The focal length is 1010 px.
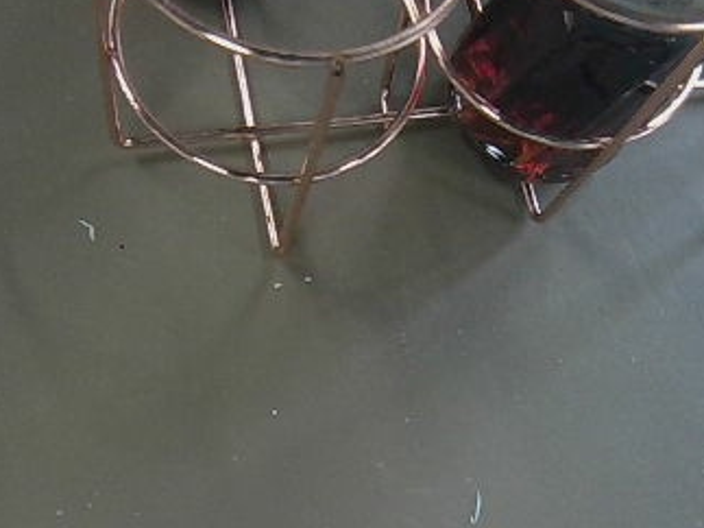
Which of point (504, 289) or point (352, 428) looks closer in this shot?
point (352, 428)

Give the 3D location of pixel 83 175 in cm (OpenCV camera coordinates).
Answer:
(-8.4, -2.8, 32.2)

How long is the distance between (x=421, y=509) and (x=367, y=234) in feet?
0.297

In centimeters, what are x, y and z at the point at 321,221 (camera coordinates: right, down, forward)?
(-1.0, -1.4, 33.2)

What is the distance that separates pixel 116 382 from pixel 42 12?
5.02 inches

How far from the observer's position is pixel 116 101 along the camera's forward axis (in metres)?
0.333

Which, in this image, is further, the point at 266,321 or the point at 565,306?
the point at 565,306

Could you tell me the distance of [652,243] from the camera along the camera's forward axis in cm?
35.1

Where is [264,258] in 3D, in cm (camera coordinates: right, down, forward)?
(-2.8, -0.2, 32.4)

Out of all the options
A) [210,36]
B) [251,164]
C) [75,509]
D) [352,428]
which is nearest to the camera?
[210,36]

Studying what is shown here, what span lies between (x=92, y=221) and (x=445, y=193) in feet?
0.379

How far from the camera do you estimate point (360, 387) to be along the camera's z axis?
0.314m

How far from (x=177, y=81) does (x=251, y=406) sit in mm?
112

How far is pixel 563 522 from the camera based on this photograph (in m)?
0.311

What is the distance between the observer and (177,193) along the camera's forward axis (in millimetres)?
326

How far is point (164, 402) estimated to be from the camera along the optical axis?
0.302 meters

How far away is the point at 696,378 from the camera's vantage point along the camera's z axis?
1.103 ft

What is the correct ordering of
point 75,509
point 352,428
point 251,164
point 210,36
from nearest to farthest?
1. point 210,36
2. point 75,509
3. point 352,428
4. point 251,164

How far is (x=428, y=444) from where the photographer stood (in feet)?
1.023

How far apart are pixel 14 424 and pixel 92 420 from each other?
2.2 centimetres

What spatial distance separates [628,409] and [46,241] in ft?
0.631

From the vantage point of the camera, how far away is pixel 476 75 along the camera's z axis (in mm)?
316
